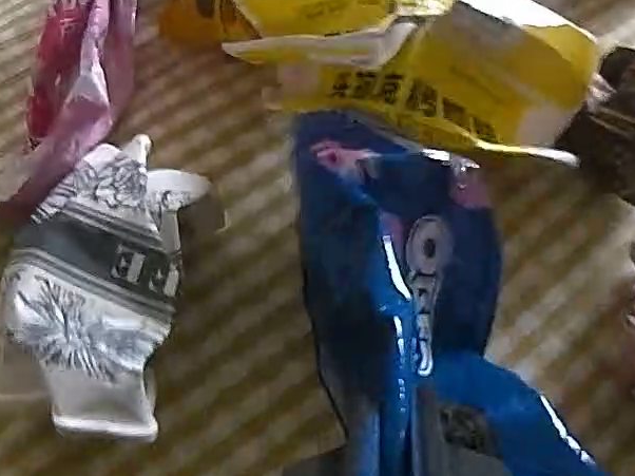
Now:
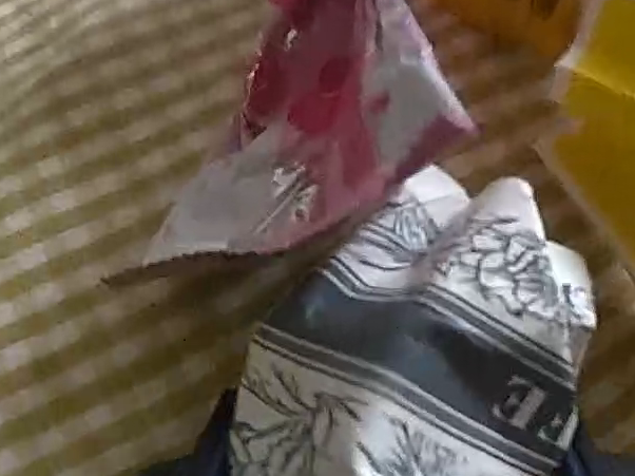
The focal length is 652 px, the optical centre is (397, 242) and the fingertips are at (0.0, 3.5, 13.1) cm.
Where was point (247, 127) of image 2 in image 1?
[30, 144]
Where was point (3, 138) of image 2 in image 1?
out of view
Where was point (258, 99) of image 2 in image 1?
[36, 124]
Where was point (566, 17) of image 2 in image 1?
[235, 24]
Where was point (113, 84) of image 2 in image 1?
out of view
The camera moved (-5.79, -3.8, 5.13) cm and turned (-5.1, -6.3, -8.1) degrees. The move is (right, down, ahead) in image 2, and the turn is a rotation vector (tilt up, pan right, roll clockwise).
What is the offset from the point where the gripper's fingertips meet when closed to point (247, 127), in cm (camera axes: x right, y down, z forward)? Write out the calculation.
In image 1: (30, 144)
Lens distortion: too large to triangulate
Depth ≈ 14.6 cm
Right of the camera = (x − centre x) × depth / focal length = (247 − 397) × 14.6 / 652 = -3.4 cm
Down from the camera = (y − centre y) × depth / focal length = (127 − 242) × 14.6 / 652 = -2.6 cm
Offset = (right, down, depth) − fingertips = (-3.4, -2.6, 14.6) − (0.0, 3.5, 13.1) = (-3.4, -6.1, 1.5) cm
Between the fingers? no
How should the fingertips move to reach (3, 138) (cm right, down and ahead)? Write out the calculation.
In image 1: out of view, so can't triangulate
Depth ≈ 14.4 cm
Right of the camera ≈ -10.1 cm
Down from the camera ≈ -2.7 cm
Offset = (right, down, depth) − fingertips = (-10.1, -2.7, 14.4) − (0.0, 3.5, 13.1) = (-10.1, -6.2, 1.3) cm
Between the fingers? no
